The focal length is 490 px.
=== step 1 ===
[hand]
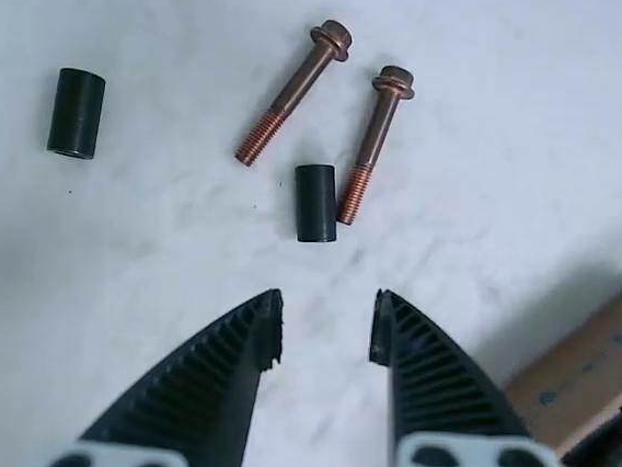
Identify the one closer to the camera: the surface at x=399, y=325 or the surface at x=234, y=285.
The surface at x=399, y=325.
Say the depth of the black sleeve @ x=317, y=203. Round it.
Approx. 22 cm.
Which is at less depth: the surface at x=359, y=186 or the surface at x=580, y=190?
The surface at x=359, y=186.
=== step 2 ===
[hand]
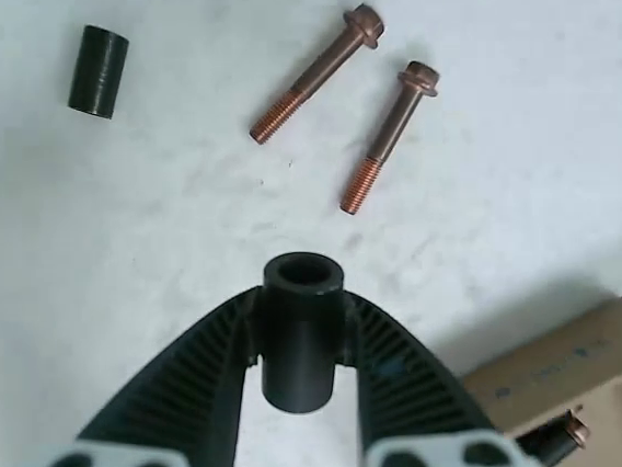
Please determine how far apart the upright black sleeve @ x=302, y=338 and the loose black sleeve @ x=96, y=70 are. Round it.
Approx. 14 cm.
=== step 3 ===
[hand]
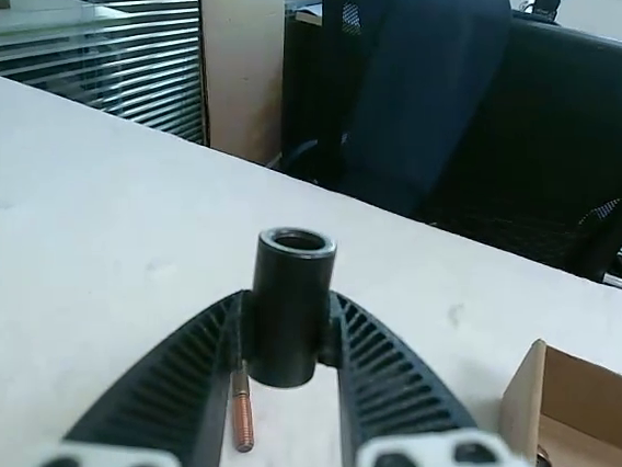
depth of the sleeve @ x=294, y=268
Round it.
Approx. 11 cm.
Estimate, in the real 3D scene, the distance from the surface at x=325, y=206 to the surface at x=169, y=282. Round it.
Approx. 20 cm.
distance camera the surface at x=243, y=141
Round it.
Approx. 158 cm.
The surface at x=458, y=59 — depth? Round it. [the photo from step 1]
Approx. 25 cm.
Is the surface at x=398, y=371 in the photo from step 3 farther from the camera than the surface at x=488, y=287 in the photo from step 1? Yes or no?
No.
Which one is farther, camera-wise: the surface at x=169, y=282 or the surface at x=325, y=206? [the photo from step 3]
The surface at x=325, y=206.
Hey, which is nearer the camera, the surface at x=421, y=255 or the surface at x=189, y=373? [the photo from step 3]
The surface at x=189, y=373.
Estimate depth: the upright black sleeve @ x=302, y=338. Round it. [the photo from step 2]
Approx. 12 cm.
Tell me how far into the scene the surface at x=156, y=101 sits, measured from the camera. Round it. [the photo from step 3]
Approx. 122 cm.
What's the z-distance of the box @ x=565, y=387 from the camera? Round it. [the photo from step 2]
Approx. 24 cm.
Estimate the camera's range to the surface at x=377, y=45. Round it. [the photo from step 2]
Approx. 21 cm.
